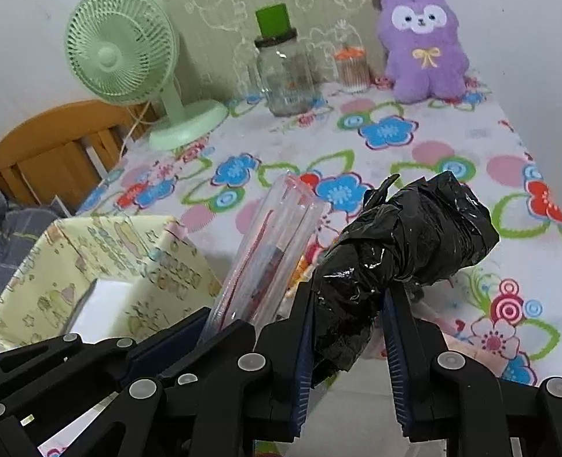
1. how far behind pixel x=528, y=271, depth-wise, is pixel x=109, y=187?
About 0.36 metres
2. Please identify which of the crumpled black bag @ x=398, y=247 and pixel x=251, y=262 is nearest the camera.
The crumpled black bag @ x=398, y=247
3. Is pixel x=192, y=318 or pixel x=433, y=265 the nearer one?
Pixel x=433, y=265
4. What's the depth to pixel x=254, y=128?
About 0.59 metres
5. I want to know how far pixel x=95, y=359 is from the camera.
About 0.12 metres
